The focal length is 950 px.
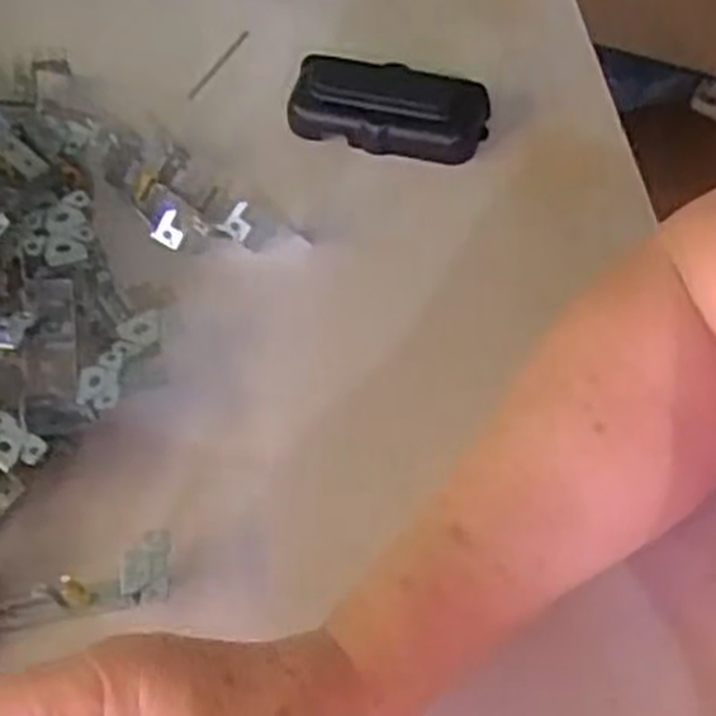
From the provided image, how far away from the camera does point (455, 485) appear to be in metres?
0.351

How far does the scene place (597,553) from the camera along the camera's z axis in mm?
360

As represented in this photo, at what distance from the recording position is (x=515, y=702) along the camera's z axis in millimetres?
373

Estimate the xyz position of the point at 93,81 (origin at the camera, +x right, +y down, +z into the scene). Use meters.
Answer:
(-0.149, -0.156, 0.576)

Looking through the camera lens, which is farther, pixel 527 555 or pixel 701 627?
pixel 701 627

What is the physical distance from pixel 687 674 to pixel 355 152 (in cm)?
32.4

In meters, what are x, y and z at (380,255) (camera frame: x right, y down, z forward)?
(0.013, -0.053, 0.506)

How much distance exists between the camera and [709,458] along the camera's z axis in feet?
1.243

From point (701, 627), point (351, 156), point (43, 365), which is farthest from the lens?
point (351, 156)

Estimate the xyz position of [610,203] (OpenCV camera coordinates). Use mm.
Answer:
(136, -83, 509)

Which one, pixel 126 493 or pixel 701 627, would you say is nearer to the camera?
pixel 701 627

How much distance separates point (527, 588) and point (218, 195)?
10.83 inches

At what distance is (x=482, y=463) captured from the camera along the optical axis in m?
0.358

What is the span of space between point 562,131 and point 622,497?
25.7 cm

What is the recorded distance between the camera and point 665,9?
1279mm

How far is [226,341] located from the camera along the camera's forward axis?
0.478 m

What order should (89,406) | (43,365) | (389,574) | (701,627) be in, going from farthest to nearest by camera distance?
1. (43,365)
2. (89,406)
3. (701,627)
4. (389,574)

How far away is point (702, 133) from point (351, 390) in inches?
31.29

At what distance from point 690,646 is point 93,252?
0.345 m

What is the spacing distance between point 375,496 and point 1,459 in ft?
0.523

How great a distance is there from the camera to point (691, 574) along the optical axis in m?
0.392

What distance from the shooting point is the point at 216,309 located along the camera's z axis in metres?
0.488

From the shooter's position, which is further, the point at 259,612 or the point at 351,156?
the point at 351,156
